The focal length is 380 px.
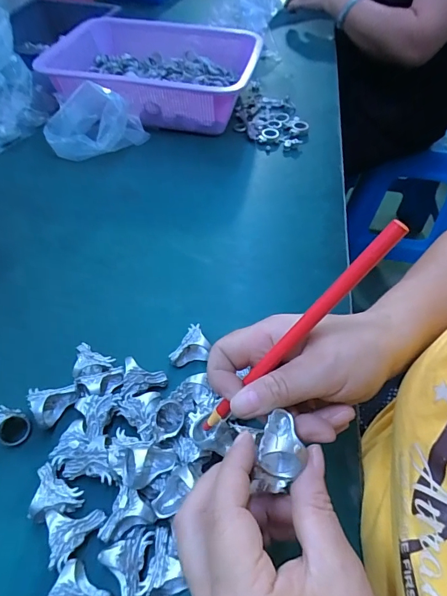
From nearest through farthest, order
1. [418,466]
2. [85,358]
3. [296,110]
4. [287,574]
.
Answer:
[287,574], [418,466], [85,358], [296,110]

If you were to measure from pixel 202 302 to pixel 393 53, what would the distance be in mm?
591

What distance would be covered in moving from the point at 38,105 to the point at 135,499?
57.1 cm

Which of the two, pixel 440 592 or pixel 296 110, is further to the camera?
pixel 296 110

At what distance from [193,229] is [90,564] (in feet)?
1.07

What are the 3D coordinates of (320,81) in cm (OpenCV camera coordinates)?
(17.0, -37.9, 66.9)

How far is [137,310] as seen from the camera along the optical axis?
37.6 cm

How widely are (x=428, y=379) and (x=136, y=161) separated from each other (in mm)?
460

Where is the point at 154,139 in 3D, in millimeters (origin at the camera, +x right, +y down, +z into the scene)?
(-102, -235, 565)

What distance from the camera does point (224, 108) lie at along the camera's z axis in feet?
1.67

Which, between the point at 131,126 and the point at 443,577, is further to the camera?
the point at 131,126

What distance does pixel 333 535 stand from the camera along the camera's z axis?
170mm

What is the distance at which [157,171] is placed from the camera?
20.46 inches

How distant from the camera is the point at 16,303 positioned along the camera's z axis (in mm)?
375

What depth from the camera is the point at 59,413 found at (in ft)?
0.99

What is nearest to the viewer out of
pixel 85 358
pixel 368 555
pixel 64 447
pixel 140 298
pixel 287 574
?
pixel 287 574

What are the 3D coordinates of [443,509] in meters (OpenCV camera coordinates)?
(0.101, 0.097, 0.175)

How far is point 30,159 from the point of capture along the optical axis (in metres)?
0.54

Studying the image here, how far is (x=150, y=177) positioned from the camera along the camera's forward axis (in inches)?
20.24

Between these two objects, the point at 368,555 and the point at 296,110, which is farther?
the point at 296,110

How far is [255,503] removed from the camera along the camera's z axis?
7.87 inches

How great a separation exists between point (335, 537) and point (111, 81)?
1.774 feet

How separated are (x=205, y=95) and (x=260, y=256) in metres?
0.24
